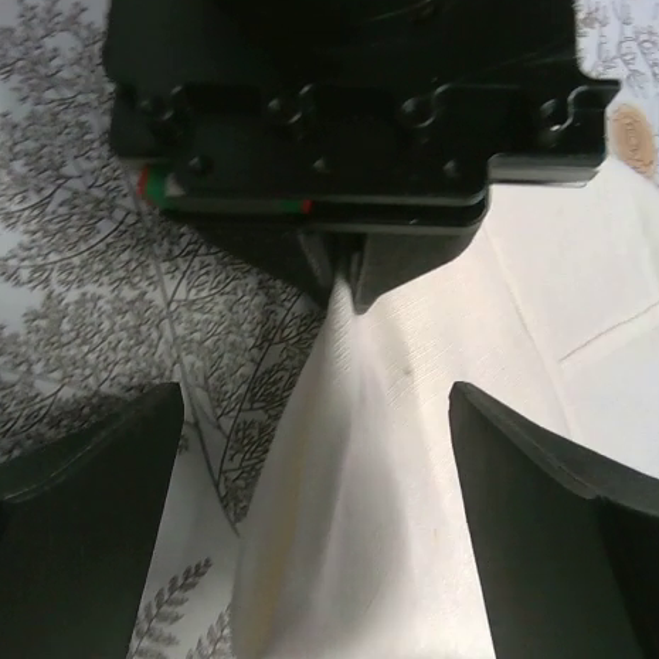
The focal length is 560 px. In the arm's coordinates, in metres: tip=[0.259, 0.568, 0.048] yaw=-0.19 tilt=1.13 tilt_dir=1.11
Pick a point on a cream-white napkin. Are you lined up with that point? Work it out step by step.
Cream-white napkin: pixel (593, 305)
Spot straight below the gripper: (306, 397)
Gap right in the image: about 0.146 m
Gap up in the image: about 0.044 m
Image right, in the arm's axes = (cos(yaw), sin(yaw)) = (cos(-0.19), sin(-0.19)) = (0.982, -0.189)
Image up, in the arm's axes = (-sin(yaw), cos(yaw)) = (0.189, 0.982)
Move = gap right * image right + gap up * image up = 0.146 * (0.982, -0.189) + 0.044 * (0.189, 0.982) = (0.152, 0.016) m
Target = tip + move = (0.259, 0.568) + (0.152, 0.016) = (0.411, 0.584) m
Length of the move = sqrt(0.152^2 + 0.016^2) = 0.153 m
Lined up (within 0.02 m)? 0.153 >= 0.02, so no
